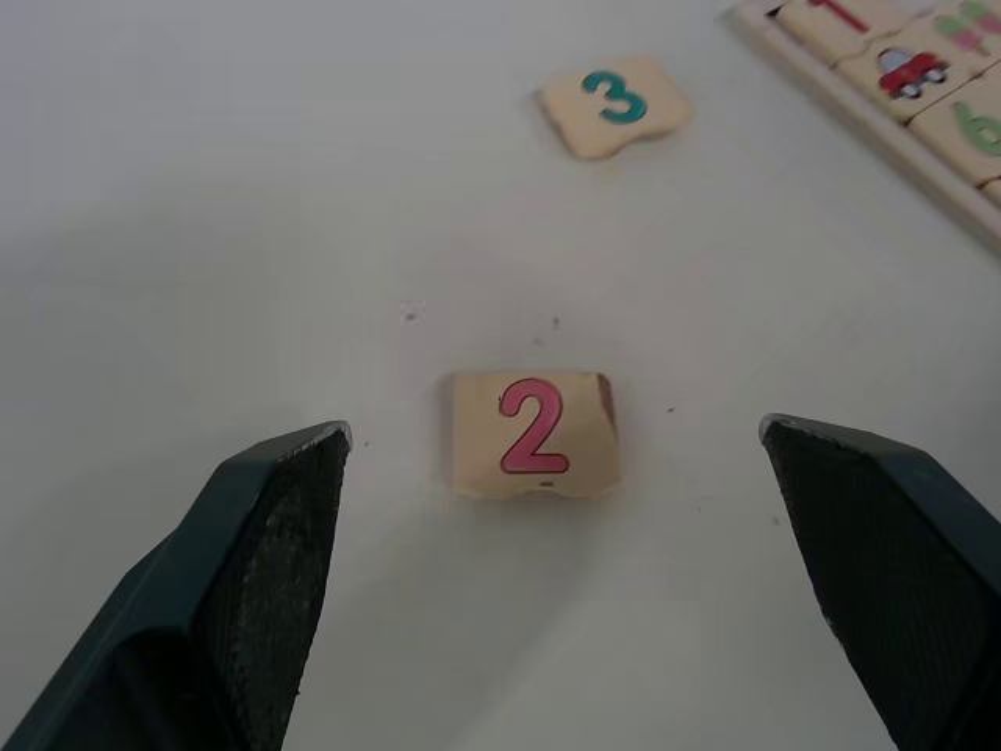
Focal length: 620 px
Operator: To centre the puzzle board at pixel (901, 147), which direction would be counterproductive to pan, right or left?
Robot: left
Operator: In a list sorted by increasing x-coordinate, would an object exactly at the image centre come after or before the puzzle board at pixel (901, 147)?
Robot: before
